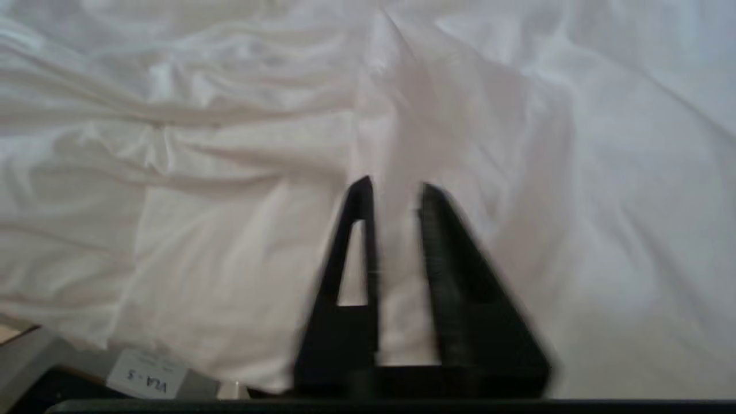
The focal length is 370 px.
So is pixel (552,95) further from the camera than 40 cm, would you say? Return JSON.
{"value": false}
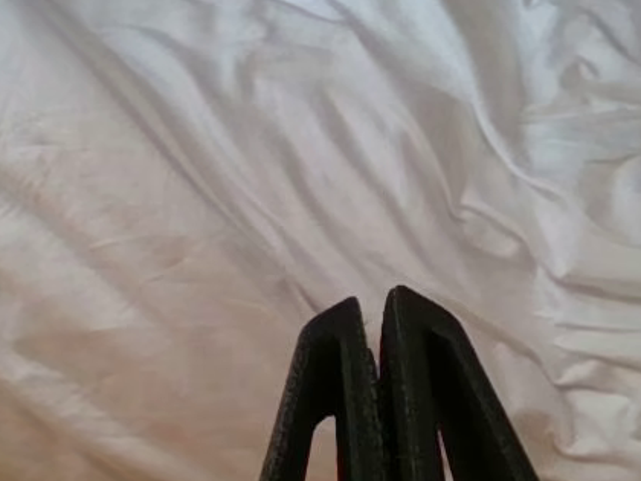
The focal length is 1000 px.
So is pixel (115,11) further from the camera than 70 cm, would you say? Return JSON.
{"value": false}
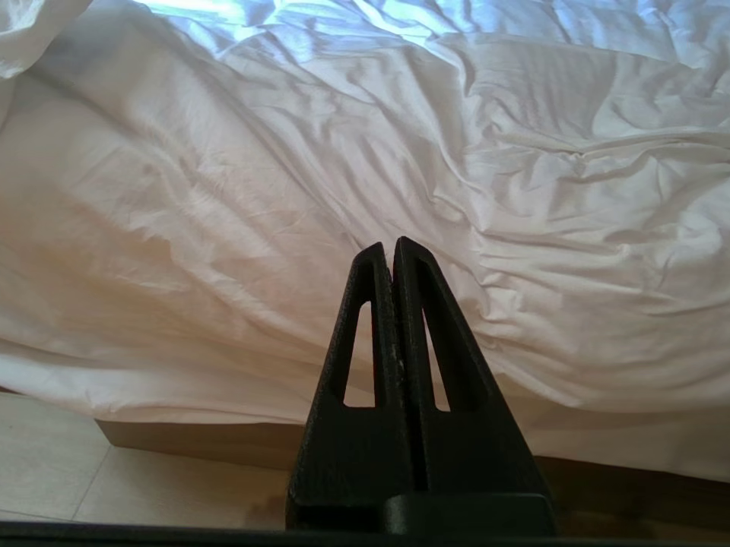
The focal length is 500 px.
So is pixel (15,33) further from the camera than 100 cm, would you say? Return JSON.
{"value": false}
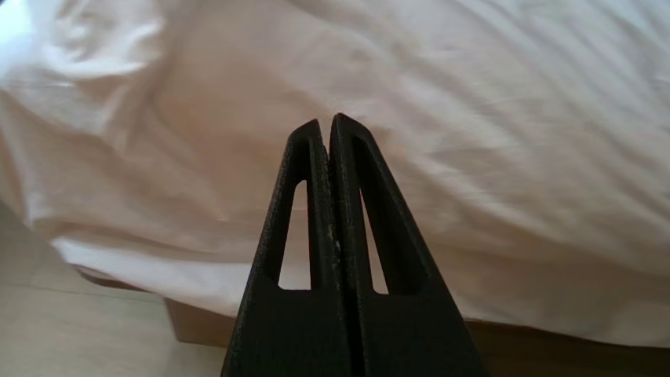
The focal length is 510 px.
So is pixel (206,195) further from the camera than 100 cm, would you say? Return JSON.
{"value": false}
